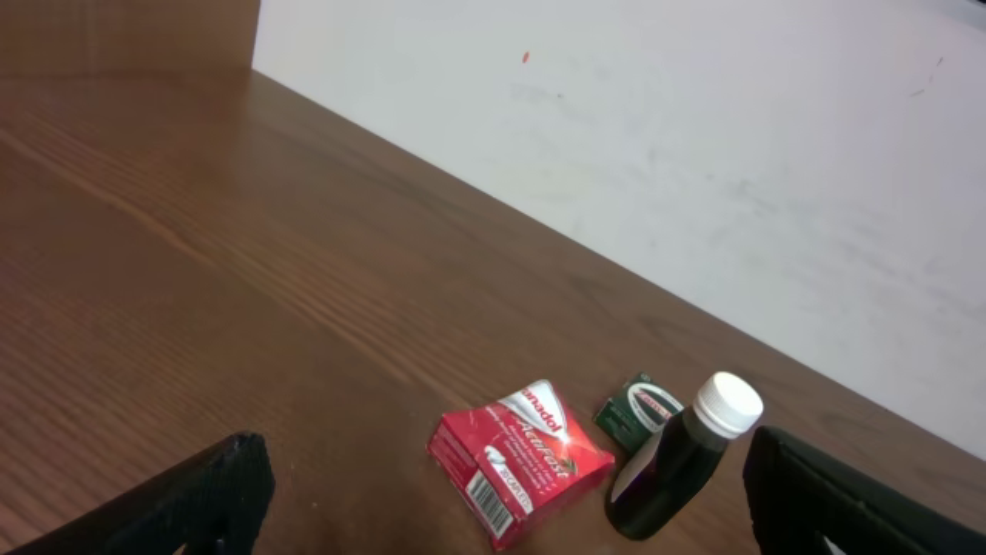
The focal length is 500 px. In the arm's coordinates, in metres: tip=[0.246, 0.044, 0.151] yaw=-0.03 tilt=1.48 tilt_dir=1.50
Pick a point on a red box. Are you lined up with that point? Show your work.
Red box: at (518, 457)
Where the gripper would land if lowered straight down: below the picture
Offset right in the picture: about 0.068 m
Offset up in the picture: about 0.115 m
Picture right, in the arm's axes = (cos(yaw), sin(yaw)) = (cos(-0.03), sin(-0.03)) = (1.000, -0.030)
Picture up, in the arm's axes = (-sin(yaw), cos(yaw)) = (0.030, 1.000)
Move = offset right * picture right + offset up * picture up = 0.068 * (1.000, -0.030) + 0.115 * (0.030, 1.000) = (0.071, 0.113) m
Goal = tip + move = (0.246, 0.044) + (0.071, 0.113) = (0.317, 0.157) m
Length of the move = sqrt(0.071^2 + 0.113^2) = 0.133 m
Lined up (within 0.02 m)? 0.133 >= 0.02, so no
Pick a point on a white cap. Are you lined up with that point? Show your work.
White cap: at (731, 404)
Where the gripper would land if lowered straight down: below the picture
Offset right in the picture: about 0.154 m
Offset up in the picture: about 0.121 m
Picture right, in the arm's axes = (cos(yaw), sin(yaw)) = (cos(-0.03), sin(-0.03)) = (1.000, -0.030)
Picture up, in the arm's axes = (-sin(yaw), cos(yaw)) = (0.030, 1.000)
Move = offset right * picture right + offset up * picture up = 0.154 * (1.000, -0.030) + 0.121 * (0.030, 1.000) = (0.158, 0.116) m
Goal = tip + move = (0.246, 0.044) + (0.158, 0.116) = (0.404, 0.160) m
Length of the move = sqrt(0.158^2 + 0.116^2) = 0.196 m
Lined up (within 0.02 m)? 0.196 >= 0.02, so no
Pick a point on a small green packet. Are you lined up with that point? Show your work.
Small green packet: at (640, 409)
Where the gripper would land if lowered straight down: below the picture
Offset right in the picture: about 0.170 m
Offset up in the picture: about 0.193 m
Picture right, in the arm's axes = (cos(yaw), sin(yaw)) = (cos(-0.03), sin(-0.03)) = (1.000, -0.030)
Picture up, in the arm's axes = (-sin(yaw), cos(yaw)) = (0.030, 1.000)
Move = offset right * picture right + offset up * picture up = 0.170 * (1.000, -0.030) + 0.193 * (0.030, 1.000) = (0.176, 0.188) m
Goal = tip + move = (0.246, 0.044) + (0.176, 0.188) = (0.422, 0.232) m
Length of the move = sqrt(0.176^2 + 0.188^2) = 0.258 m
Lined up (within 0.02 m)? 0.258 >= 0.02, so no
